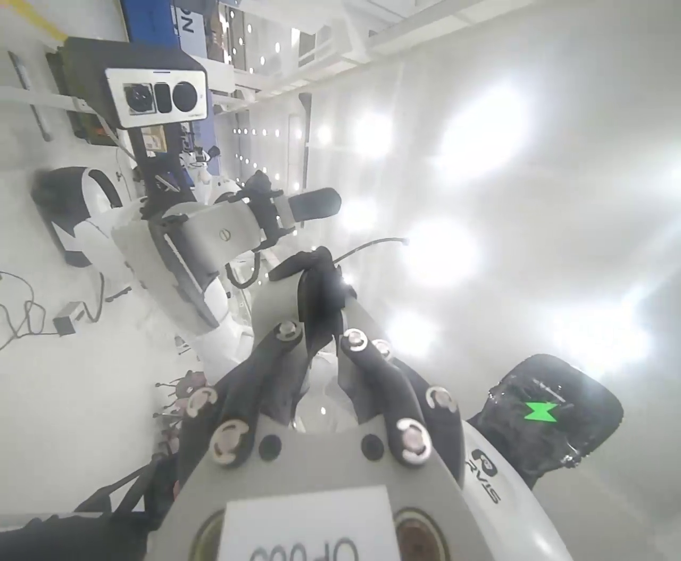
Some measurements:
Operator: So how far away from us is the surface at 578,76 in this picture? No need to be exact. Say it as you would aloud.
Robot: three hundred twelve centimetres
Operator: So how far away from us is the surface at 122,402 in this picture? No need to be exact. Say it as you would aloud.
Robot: two hundred twenty-eight centimetres
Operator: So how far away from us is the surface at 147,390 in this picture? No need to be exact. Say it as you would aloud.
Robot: three hundred centimetres
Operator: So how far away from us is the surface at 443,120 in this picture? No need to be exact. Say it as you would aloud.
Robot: four hundred forty-five centimetres
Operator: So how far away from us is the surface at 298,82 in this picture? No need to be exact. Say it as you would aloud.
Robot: six hundred seventeen centimetres
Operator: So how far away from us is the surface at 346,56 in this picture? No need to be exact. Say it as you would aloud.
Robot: five hundred fifteen centimetres
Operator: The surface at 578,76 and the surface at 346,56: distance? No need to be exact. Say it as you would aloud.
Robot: four hundred thirteen centimetres
